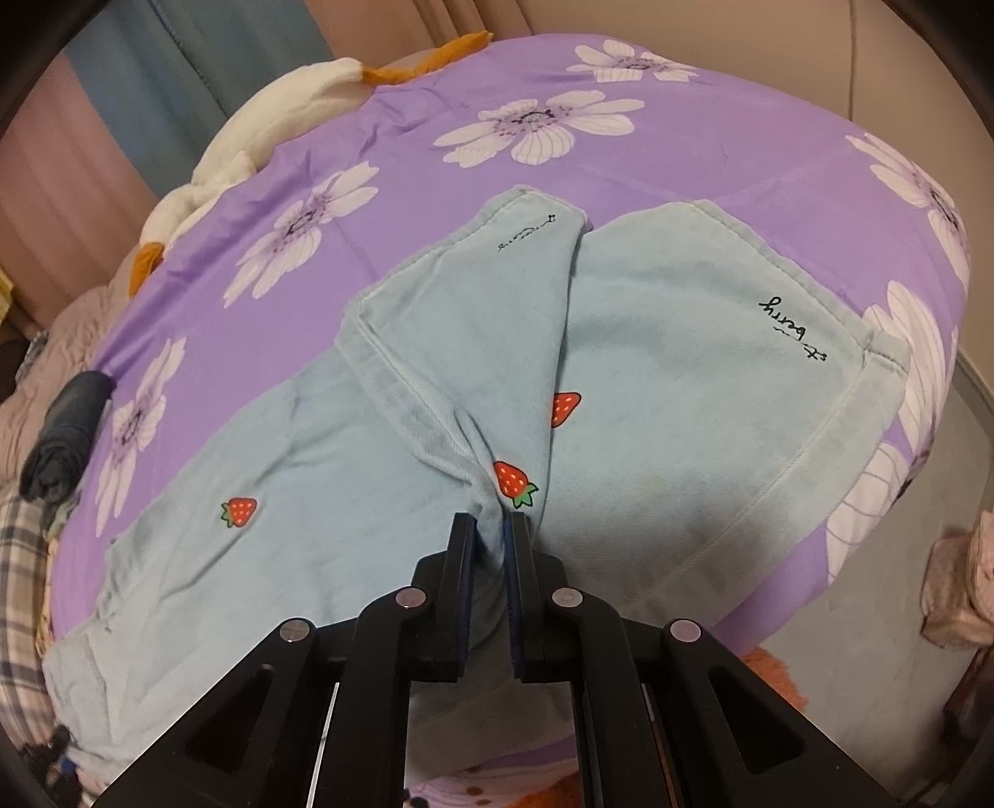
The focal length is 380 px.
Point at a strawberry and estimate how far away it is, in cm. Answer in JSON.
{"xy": [512, 482], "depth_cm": 12.3}
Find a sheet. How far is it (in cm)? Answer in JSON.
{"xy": [434, 100], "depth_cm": 41.4}
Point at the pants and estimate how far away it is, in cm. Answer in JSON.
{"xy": [683, 386], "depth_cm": 12.3}
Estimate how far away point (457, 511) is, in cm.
12.4
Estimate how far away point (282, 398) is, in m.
0.17
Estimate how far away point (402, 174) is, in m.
0.32
